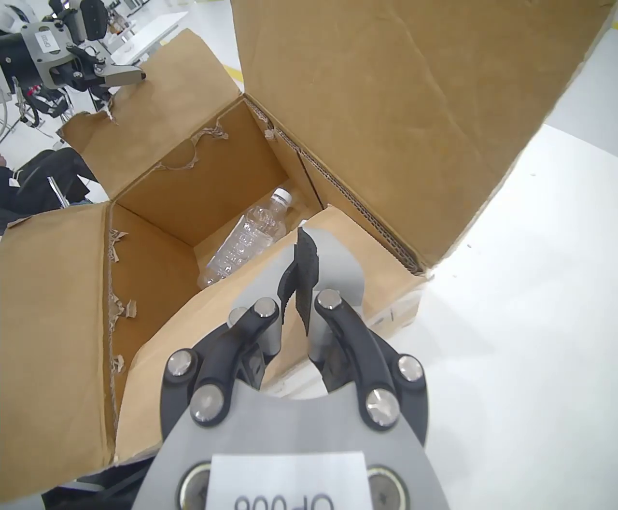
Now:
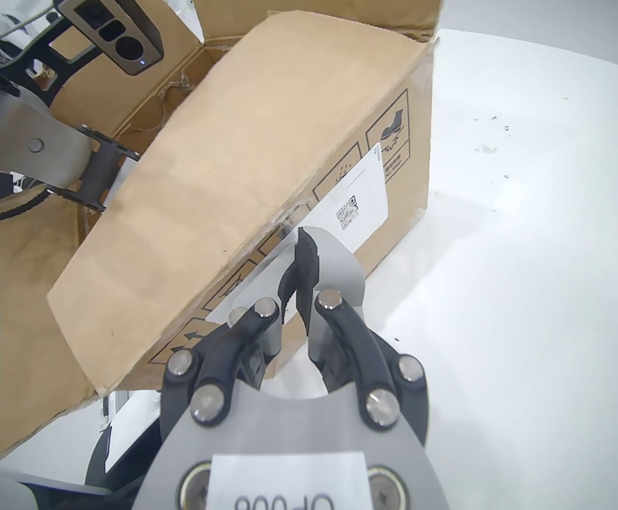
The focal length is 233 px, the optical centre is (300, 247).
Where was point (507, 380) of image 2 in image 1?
[449, 421]
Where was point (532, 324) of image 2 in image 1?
[474, 378]
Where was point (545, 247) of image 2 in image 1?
[492, 313]
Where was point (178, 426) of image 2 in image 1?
on the gripper
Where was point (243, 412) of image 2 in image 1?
on the gripper
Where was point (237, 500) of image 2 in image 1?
on the gripper
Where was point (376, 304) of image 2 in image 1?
hidden
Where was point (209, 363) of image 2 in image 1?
on the gripper
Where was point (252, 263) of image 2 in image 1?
hidden
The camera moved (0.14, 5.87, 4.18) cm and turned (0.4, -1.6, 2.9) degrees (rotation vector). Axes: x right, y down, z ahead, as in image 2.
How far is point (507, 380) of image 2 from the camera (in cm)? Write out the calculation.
Same point in image 1: (449, 421)
Lens distortion: too large to triangulate
Depth ~ 15.6 cm
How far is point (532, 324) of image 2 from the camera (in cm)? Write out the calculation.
Same point in image 1: (474, 378)
Lens distortion: too large to triangulate
Depth ~ 16.2 cm
